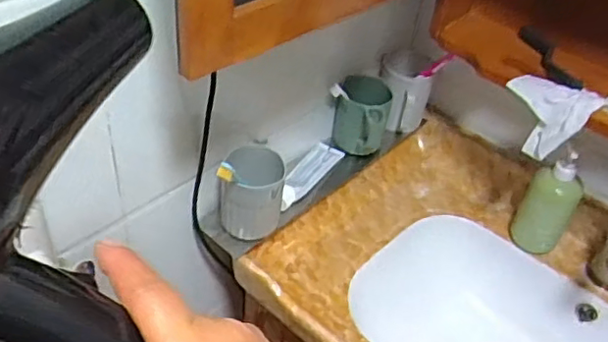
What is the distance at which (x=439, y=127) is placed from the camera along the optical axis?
3.626ft

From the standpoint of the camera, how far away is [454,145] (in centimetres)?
109.3

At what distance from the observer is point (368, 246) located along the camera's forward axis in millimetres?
948

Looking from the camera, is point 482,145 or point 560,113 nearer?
point 560,113

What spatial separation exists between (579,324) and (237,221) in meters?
0.570

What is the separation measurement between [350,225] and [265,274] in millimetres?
209

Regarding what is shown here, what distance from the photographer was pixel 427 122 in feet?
3.665

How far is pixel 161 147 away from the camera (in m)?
0.734

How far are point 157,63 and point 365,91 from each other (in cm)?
39.3

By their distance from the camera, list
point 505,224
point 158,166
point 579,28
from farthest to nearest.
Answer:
point 505,224
point 579,28
point 158,166

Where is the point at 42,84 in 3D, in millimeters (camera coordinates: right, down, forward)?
(-137, -45, 315)

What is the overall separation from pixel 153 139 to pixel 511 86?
0.482 metres

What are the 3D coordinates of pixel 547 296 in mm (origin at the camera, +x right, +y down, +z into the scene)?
(405, 208, 1001)

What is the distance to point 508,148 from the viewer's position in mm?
1034

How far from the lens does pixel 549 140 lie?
2.588 feet

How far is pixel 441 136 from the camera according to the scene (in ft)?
3.617

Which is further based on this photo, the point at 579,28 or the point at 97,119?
the point at 579,28

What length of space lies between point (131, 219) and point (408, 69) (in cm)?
58.3

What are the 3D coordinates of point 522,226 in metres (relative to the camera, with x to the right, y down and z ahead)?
(0.353, 0.090, 0.973)

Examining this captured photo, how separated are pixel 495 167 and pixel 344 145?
0.293m

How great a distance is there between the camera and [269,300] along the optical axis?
2.674 ft

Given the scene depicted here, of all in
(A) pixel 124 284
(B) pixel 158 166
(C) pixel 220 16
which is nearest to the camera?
(A) pixel 124 284
